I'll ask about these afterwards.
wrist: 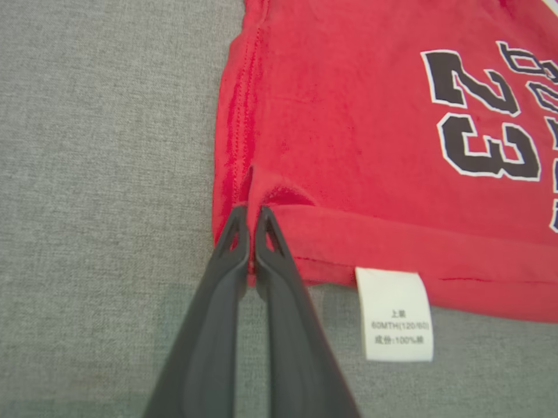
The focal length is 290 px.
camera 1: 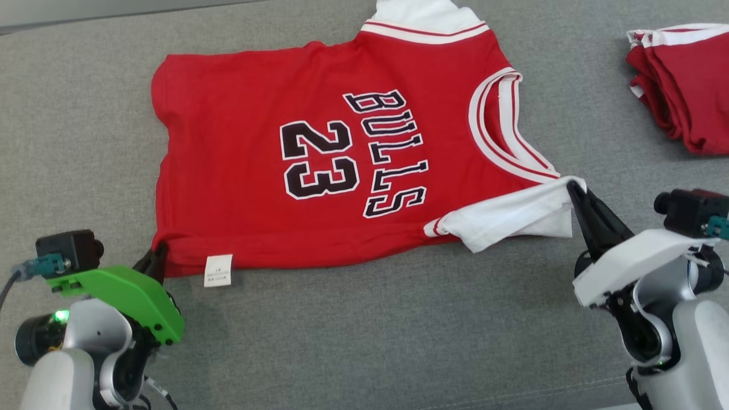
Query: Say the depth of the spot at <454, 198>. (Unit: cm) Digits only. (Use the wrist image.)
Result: 18.1
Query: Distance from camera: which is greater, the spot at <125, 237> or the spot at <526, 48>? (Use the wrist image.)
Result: spot at <526, 48>
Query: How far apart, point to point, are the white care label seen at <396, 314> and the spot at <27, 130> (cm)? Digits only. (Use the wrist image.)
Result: 17.8
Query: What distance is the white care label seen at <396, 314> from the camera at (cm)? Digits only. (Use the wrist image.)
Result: 10.8
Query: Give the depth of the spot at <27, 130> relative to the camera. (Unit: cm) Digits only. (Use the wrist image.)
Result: 11.8
